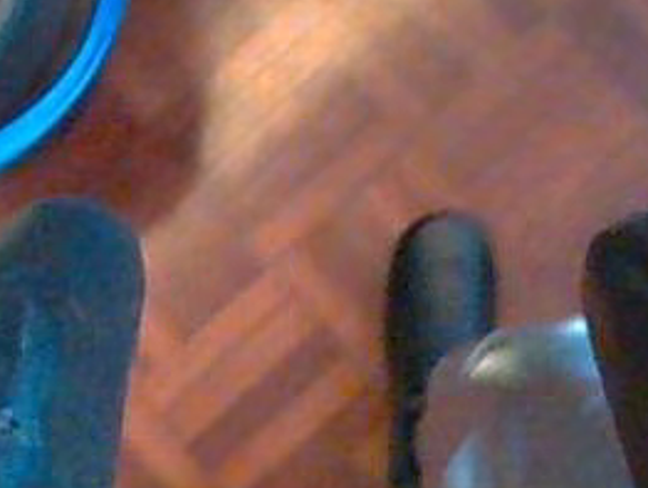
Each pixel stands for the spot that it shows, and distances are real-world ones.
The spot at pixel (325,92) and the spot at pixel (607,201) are 194 mm apart.
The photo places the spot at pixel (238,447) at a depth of 644 mm.
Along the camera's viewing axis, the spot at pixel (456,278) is 620 mm out.
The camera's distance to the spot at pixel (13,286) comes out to 76 mm.
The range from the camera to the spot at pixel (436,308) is 610 mm.
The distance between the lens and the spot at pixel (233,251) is 645 mm.
